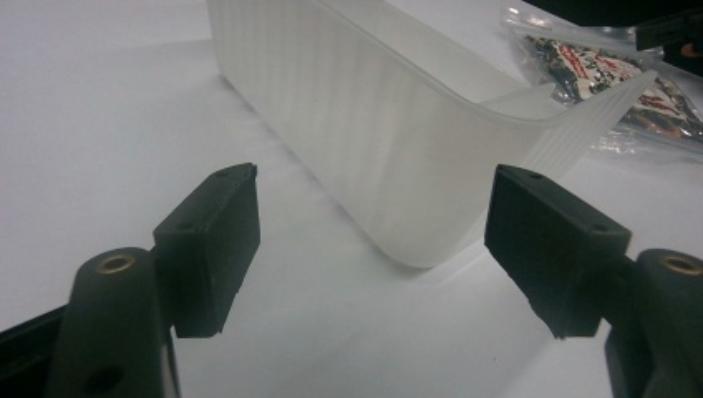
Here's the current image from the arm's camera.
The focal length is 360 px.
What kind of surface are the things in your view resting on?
A plain white surface
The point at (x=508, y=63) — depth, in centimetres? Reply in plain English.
It's roughly 39.1 cm from the lens.
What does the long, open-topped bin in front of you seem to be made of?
It seems to be made of translucent white plastic.
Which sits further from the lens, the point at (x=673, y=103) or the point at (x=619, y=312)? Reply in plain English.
the point at (x=673, y=103)
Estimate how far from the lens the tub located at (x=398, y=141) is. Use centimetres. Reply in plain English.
Somewhere near 13.3 cm.
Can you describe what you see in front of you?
I see a long, translucent white bin with an open top and a flared lip at its near end. Behind it on the right is a clear plastic bag holding something with a dark, multicoloured pattern and red markings. My two black gripper fingers are in the foreground, on the left and right.
